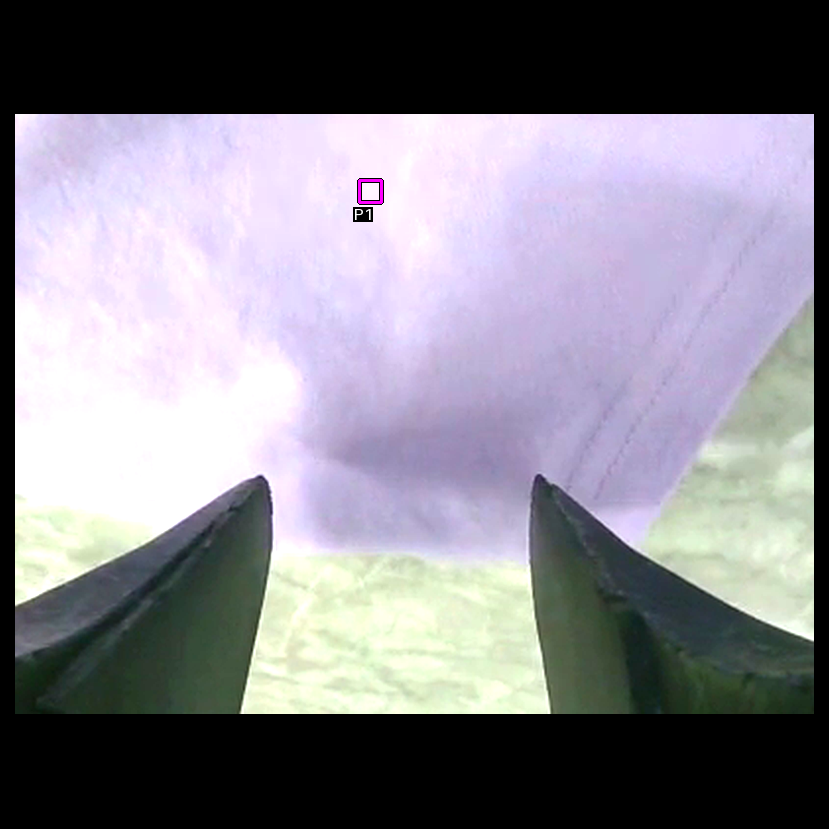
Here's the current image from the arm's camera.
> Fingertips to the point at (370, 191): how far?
5.8 cm
